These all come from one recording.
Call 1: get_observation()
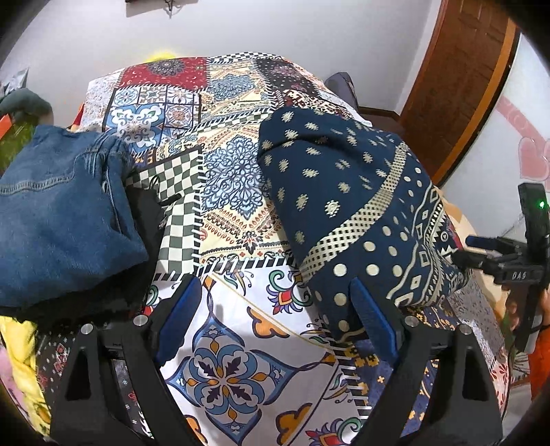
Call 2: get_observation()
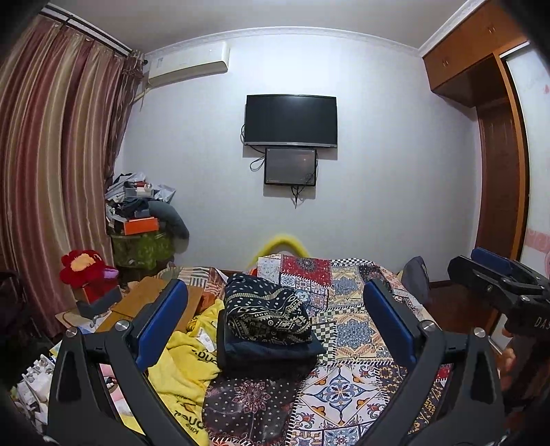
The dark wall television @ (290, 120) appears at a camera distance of 1490 millimetres.
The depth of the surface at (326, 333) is 584 millimetres.
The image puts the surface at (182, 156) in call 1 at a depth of 283 millimetres.
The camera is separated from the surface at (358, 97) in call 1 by 1505 millimetres.
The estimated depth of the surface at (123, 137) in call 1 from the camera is 317 millimetres.
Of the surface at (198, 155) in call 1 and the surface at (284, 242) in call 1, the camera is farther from the surface at (198, 155) in call 1.
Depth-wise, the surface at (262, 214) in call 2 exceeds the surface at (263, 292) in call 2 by 1184 millimetres.
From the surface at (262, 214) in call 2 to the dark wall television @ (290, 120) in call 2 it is 793 millimetres.
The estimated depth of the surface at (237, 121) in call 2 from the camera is 1592 millimetres.
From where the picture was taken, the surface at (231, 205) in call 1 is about 237 millimetres away.
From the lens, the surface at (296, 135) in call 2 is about 1507 millimetres away.
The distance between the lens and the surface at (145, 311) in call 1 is 163 millimetres.
